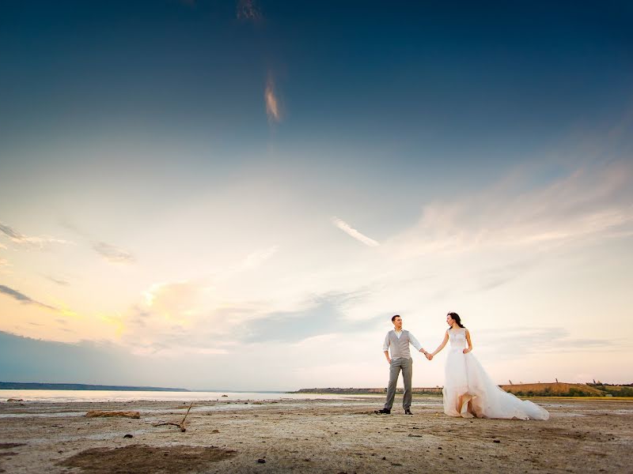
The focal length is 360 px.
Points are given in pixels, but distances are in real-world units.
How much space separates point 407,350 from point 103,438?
8.88 meters

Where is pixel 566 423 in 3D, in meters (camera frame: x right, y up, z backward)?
(5.99, -4.52, -8.76)

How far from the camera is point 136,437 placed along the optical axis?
6152 mm

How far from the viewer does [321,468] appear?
3.98m

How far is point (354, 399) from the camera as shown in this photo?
29523 mm

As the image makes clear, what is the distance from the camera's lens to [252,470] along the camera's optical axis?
12.6ft

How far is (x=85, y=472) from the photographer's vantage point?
374 cm

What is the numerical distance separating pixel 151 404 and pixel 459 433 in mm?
16724

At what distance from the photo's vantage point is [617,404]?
687 inches

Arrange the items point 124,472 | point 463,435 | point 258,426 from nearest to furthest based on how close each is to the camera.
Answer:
point 124,472 → point 463,435 → point 258,426

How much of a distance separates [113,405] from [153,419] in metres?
8.13

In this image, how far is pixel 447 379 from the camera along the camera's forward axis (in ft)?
34.3

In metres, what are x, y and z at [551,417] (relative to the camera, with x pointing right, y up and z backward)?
(6.71, -5.23, -10.44)

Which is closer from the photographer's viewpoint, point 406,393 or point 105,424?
point 105,424

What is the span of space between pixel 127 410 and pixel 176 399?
1474 centimetres

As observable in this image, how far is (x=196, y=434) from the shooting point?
657 centimetres

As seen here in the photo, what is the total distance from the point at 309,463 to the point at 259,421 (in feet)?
18.0

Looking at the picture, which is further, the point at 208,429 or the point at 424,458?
the point at 208,429

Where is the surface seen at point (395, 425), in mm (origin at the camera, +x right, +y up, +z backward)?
(1713, -4170, -7870)

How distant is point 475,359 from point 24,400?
75.9ft

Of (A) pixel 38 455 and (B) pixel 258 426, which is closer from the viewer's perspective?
(A) pixel 38 455

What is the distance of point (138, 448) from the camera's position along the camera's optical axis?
16.6ft

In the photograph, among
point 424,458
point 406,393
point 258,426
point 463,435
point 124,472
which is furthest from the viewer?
point 406,393
